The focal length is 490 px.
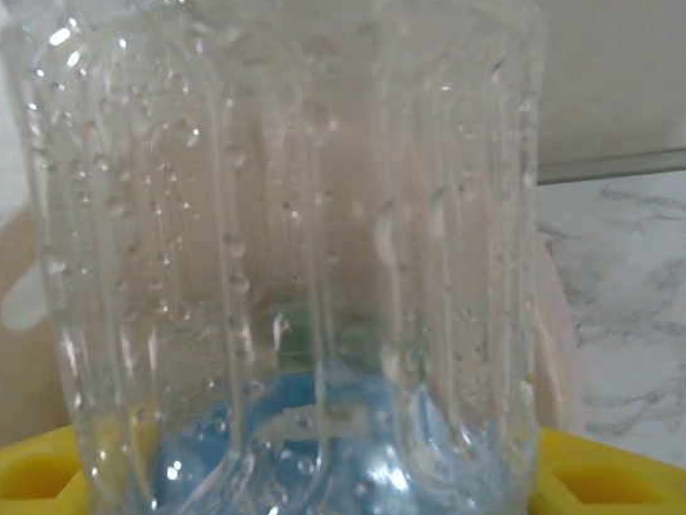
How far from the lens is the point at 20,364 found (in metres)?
0.243

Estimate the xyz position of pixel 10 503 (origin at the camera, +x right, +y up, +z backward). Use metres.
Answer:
(-0.041, -0.031, -0.060)

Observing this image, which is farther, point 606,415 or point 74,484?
point 606,415

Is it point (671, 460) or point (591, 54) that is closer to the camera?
point (671, 460)

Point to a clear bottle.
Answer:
(284, 241)

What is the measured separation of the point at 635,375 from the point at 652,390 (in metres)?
0.017

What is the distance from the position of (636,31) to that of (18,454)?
1.716 ft

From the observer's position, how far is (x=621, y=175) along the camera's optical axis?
0.553 m

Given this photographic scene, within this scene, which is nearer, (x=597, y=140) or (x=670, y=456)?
(x=670, y=456)

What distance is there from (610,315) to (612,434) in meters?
0.109

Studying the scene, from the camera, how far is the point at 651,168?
0.557m

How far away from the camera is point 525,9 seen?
390mm

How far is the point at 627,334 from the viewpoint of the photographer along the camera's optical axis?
463mm

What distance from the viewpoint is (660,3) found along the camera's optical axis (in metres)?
0.408

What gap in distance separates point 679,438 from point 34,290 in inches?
19.12

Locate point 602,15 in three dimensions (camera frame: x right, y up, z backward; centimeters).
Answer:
(21.8, 20.3, -41.4)

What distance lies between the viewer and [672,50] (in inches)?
17.75

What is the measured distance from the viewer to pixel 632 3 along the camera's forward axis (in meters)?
0.407
